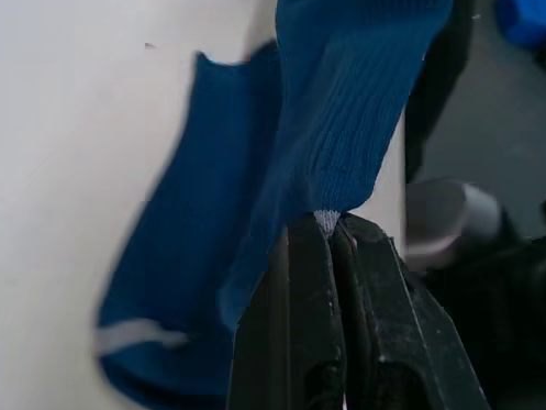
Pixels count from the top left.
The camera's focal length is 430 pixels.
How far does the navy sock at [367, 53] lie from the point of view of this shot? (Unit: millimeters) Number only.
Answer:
118
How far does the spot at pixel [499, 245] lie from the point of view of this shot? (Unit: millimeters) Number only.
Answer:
360
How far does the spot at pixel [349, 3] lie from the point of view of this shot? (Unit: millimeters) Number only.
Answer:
134
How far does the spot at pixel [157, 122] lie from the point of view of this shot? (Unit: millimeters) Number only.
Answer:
222
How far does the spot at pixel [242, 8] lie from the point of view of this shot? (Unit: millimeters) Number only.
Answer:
295
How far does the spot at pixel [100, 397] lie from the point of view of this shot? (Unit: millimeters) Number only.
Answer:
153
